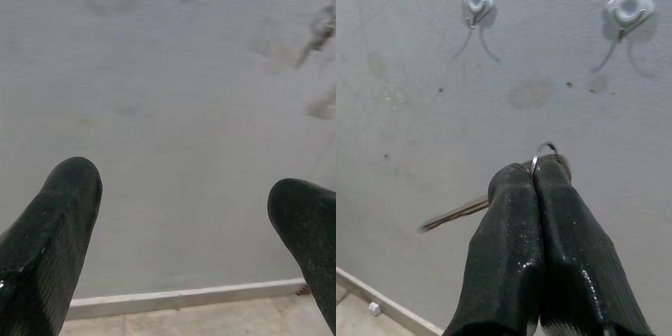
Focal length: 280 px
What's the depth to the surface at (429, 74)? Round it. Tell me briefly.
It's 0.52 metres away.
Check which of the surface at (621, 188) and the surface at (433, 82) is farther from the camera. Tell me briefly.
The surface at (433, 82), by depth.
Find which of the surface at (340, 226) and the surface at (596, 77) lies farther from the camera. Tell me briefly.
It would be the surface at (340, 226).
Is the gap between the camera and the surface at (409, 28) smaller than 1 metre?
Yes
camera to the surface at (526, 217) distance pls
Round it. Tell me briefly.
0.06 metres.
